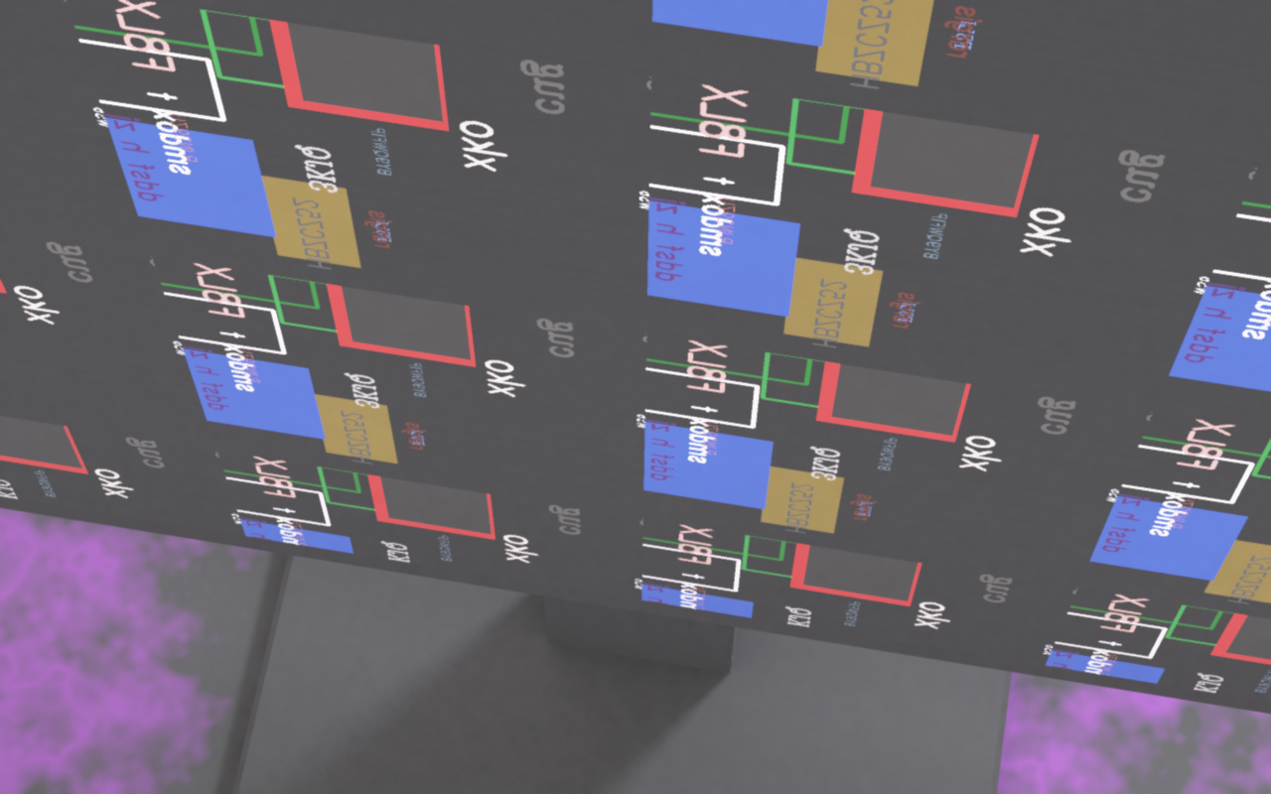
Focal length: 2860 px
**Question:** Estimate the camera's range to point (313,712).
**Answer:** Roughly 84.2 centimeters

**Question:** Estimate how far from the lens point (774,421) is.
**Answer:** Roughly 64.8 centimeters

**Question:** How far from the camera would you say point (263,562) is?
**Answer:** Roughly 87.2 centimeters

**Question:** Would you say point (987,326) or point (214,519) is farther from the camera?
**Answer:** Point (214,519)

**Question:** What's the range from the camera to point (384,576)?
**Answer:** Roughly 85.9 centimeters

